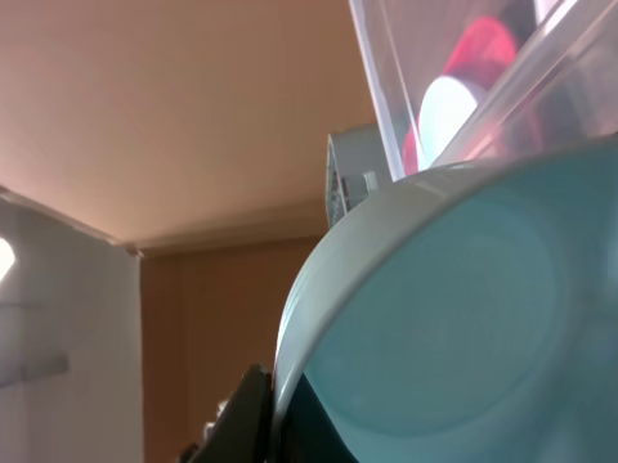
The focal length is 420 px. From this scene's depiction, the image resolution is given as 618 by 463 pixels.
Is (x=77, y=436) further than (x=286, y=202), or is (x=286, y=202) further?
(x=77, y=436)

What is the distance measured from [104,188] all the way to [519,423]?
78.8 cm

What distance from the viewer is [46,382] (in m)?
1.965

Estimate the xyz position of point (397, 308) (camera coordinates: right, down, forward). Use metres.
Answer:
(0.028, 0.024, 0.135)

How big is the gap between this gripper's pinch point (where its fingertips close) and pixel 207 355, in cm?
106.6

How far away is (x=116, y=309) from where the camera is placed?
242.1 cm

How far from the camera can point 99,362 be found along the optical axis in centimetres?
227.3

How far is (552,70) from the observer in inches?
8.88

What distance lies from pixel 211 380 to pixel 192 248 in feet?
1.161

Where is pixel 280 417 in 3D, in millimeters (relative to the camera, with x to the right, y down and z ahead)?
(-5, 31, 70)

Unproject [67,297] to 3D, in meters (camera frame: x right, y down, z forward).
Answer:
(-1.289, 0.354, 2.120)

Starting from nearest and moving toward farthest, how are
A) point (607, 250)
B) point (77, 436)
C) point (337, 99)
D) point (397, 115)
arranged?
point (607, 250) < point (397, 115) < point (337, 99) < point (77, 436)

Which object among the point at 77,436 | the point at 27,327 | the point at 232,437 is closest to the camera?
the point at 232,437

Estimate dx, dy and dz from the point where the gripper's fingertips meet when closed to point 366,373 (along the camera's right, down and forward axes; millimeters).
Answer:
(27, 12, 44)

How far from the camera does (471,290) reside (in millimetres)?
135

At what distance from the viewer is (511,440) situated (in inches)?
5.62

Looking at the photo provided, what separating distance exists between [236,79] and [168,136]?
0.167 meters

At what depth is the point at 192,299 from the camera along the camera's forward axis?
112.0 centimetres

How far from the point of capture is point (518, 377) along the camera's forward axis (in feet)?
0.467

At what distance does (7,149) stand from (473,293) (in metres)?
0.721

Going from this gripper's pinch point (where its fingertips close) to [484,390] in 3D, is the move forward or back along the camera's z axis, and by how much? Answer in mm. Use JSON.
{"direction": "forward", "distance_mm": 47}

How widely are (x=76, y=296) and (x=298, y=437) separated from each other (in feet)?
8.156

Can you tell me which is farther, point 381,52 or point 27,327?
point 27,327

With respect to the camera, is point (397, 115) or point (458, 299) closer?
point (458, 299)

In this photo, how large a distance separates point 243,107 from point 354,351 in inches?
21.72

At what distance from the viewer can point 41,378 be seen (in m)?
1.943

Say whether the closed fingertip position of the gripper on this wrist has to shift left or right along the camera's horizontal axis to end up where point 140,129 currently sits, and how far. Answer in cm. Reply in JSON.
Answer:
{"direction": "left", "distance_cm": 25.2}
